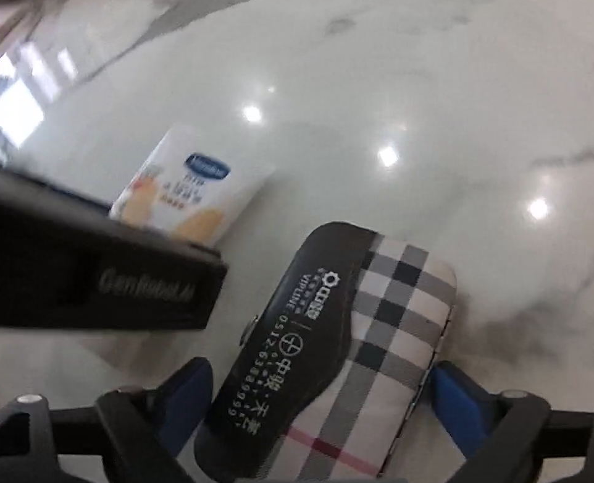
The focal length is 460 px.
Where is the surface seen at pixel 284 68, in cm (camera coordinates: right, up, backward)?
(-0.8, 10.0, -25.7)

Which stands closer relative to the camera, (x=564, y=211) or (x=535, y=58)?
(x=564, y=211)

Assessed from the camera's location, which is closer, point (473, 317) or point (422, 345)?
point (422, 345)

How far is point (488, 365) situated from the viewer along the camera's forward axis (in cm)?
15.8

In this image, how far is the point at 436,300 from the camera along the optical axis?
14.4cm

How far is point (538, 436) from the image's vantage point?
7.0cm

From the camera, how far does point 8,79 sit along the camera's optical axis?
0.32m

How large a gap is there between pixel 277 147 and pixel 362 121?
0.04m

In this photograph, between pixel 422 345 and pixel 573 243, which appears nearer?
pixel 422 345

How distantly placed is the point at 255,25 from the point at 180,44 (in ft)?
0.17

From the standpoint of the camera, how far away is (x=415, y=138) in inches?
8.53

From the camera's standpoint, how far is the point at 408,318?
139 mm

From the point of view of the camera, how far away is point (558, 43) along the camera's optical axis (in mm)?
247

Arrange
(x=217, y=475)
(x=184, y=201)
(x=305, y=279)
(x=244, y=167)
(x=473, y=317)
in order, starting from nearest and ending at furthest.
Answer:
(x=217, y=475), (x=305, y=279), (x=473, y=317), (x=184, y=201), (x=244, y=167)

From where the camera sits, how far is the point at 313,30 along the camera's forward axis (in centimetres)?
27.4

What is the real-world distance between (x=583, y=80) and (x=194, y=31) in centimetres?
25.5

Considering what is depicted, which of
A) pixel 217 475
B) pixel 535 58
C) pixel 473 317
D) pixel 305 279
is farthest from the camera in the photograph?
pixel 535 58

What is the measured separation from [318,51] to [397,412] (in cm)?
21.4

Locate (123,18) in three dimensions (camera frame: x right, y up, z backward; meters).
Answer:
(-0.142, 0.181, -0.327)

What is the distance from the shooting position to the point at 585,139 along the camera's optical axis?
205 mm

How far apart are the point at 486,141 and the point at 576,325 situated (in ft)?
0.33

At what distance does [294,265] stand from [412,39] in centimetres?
18.4

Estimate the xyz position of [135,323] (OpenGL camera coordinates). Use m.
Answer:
(-0.034, -0.017, -0.092)
